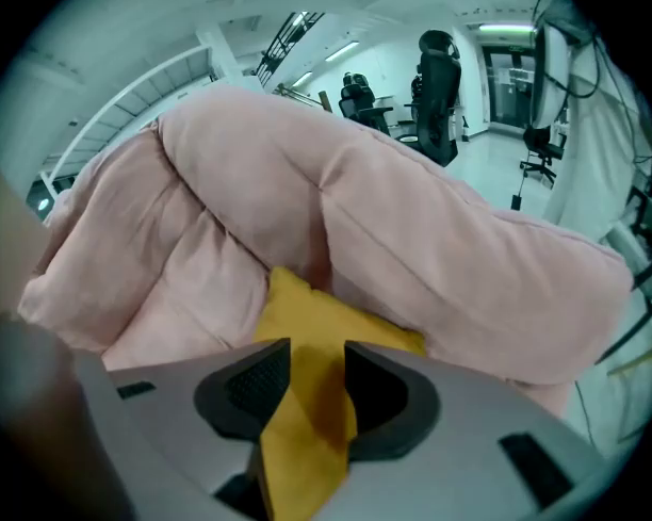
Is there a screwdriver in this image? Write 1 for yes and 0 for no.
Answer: 0
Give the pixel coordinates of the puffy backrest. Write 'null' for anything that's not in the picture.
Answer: (434,238)
